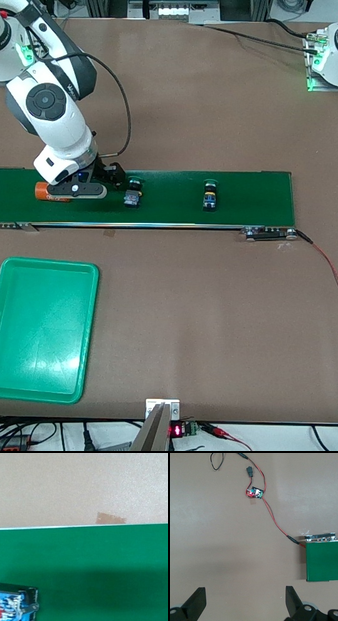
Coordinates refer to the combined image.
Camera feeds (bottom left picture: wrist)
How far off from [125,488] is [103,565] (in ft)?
0.320

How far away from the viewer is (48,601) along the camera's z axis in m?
0.189

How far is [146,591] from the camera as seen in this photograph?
0.170m

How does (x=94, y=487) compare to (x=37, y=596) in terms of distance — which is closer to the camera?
(x=37, y=596)

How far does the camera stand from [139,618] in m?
0.172

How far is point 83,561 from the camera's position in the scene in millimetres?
182

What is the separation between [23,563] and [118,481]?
120 millimetres

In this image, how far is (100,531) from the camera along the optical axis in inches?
7.05

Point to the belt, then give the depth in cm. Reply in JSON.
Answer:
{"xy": [124, 565], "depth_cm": 17.4}

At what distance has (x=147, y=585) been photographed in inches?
6.70

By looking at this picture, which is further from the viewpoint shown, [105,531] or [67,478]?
[67,478]

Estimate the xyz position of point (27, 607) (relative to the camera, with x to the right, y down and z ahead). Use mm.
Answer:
(-39, 49, 176)

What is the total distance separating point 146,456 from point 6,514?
0.152 metres

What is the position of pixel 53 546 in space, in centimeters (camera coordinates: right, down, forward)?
(-2.2, 0.8, 18.8)

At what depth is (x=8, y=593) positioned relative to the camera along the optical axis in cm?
16.9

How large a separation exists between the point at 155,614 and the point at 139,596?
1.8 cm

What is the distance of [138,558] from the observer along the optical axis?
17.2cm
